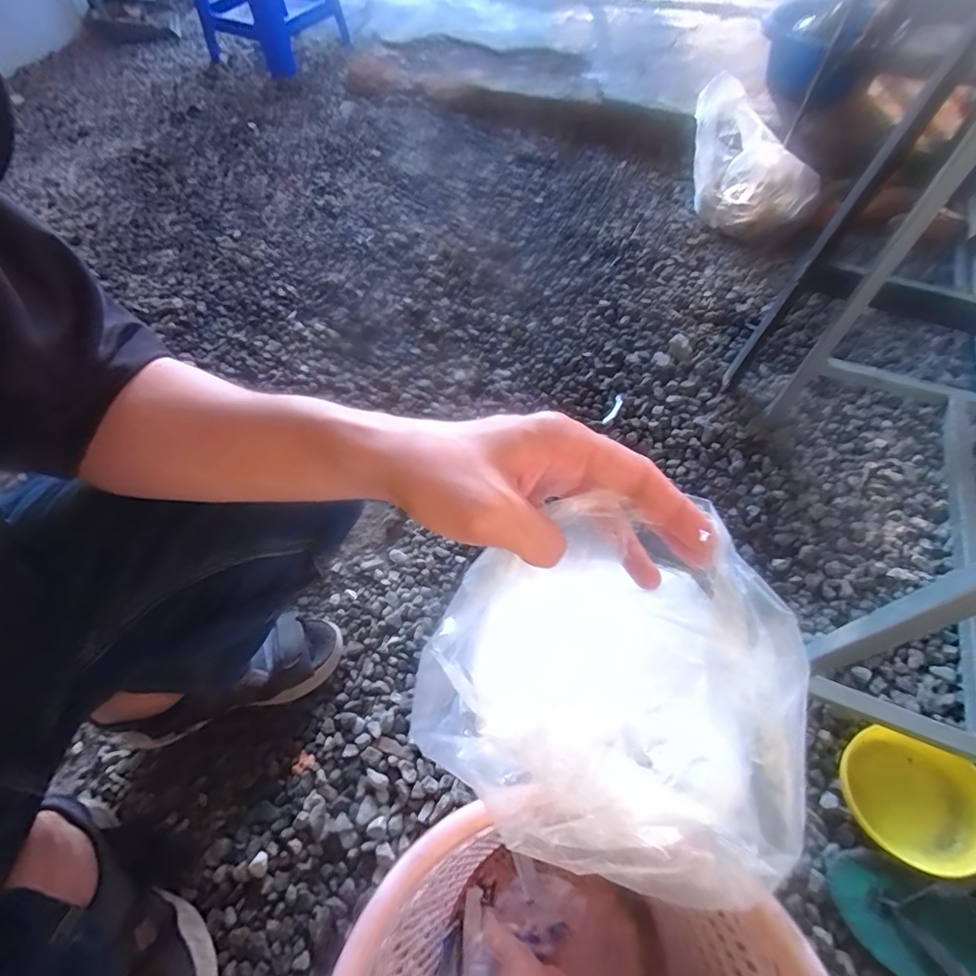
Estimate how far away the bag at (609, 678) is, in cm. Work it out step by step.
Opposite edges: (701, 499), (701, 910)
Real span ≈ 22.7 cm
Apparent span = 910 - 499 = 411 px
Focal length ≈ 490 px
Depth = focal length × real span / apparent span = 490 × 22.7 / 411 = 27.1 cm
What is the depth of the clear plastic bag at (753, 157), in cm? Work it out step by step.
Opposite edges: (732, 75), (733, 237)
Real span ≈ 35.6 cm
Apparent span = √((733 - 732)² + (237 - 75)²) = 162 px
Depth = focal length × real span / apparent span = 490 × 35.6 / 162 = 107.7 cm
